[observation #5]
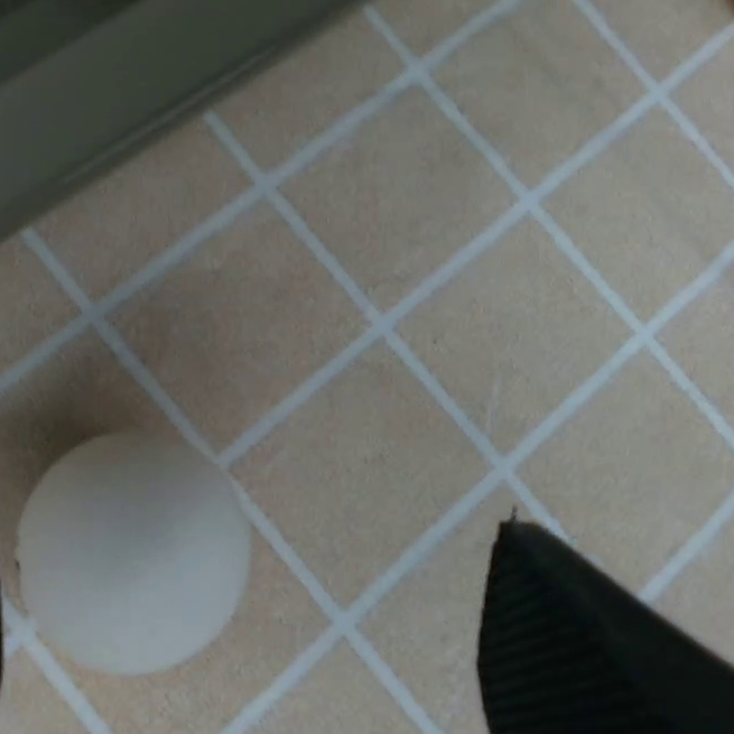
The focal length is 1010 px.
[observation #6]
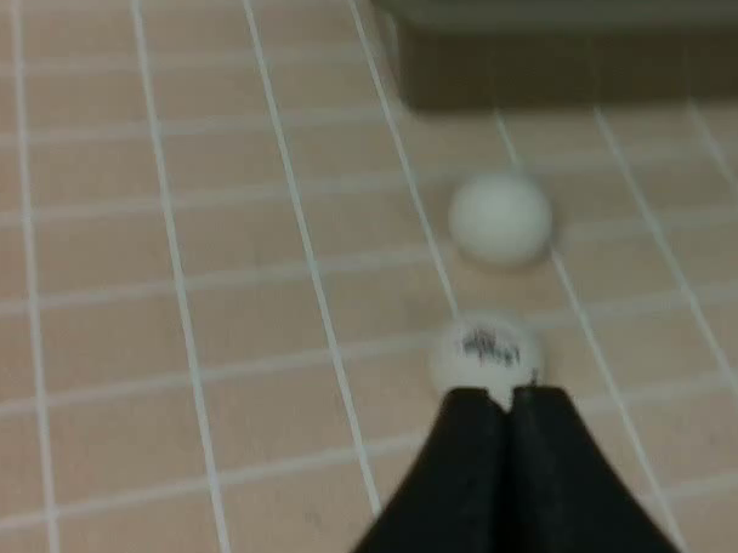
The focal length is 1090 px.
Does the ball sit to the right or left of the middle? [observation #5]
left
